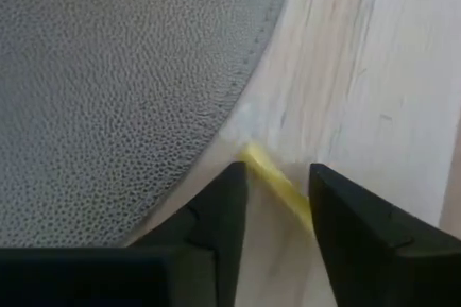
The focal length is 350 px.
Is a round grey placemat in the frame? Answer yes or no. Yes.
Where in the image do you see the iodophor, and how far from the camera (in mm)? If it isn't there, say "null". null
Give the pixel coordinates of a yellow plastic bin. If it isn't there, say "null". null
